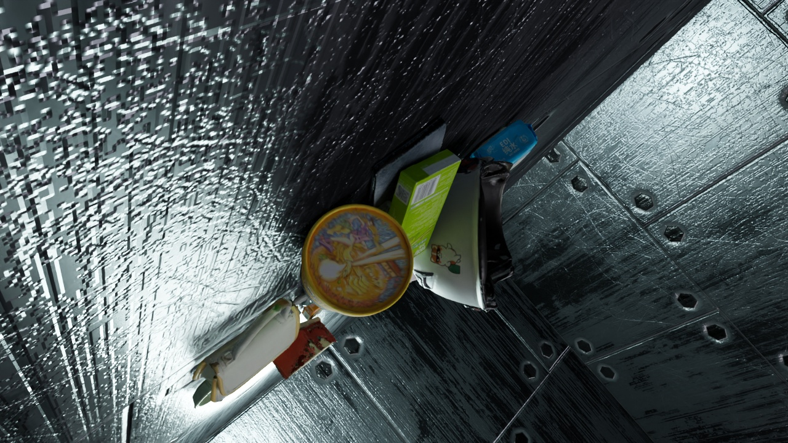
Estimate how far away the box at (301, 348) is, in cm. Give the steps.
Endpoints: (275, 366), (326, 327)
Actual span ≈ 12.2 cm
Span in pixels = √((326 - 275)² + (366 - 327)²) = 64 px
Focal length ≈ 560 px
Depth = focal length · actual span / span in pixels = 560 · 12.2 / 64 = 106.8 cm
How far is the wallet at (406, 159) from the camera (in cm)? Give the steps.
Endpoints: (444, 120), (370, 201)
Actual span ≈ 12.4 cm
Span in pixels = √((444 - 370)² + (201 - 120)²) = 110 px
Depth = focal length · actual span / span in pixels = 560 · 12.4 / 110 = 63.1 cm
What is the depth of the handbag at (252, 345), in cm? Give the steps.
Endpoints: (192, 397), (299, 311)
Actual span ≈ 20.5 cm
Span in pixels = √((299 - 192)² + (397 - 311)²) = 137 px
Depth = focal length · actual span / span in pixels = 560 · 20.5 / 137 = 83.8 cm
